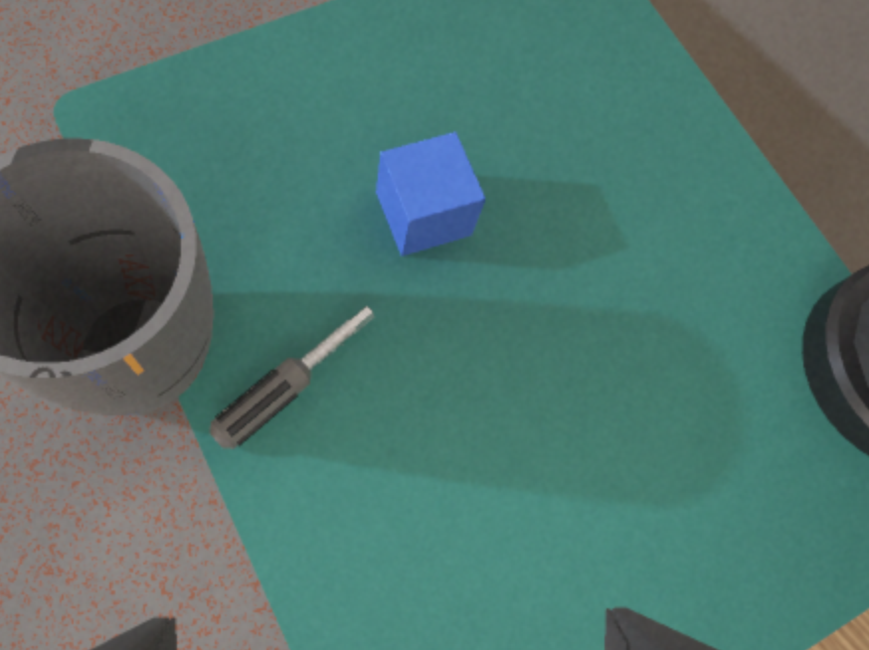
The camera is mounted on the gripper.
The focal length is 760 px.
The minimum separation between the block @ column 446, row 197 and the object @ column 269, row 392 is 3.0 cm.
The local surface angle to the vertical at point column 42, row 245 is 6 deg.
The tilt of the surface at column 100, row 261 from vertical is 11 deg.
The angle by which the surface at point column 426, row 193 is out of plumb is 90 deg.
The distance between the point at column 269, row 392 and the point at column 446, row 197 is 10.3 cm.
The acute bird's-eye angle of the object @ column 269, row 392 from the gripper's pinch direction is 42 deg.
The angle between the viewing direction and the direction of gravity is 21 deg.
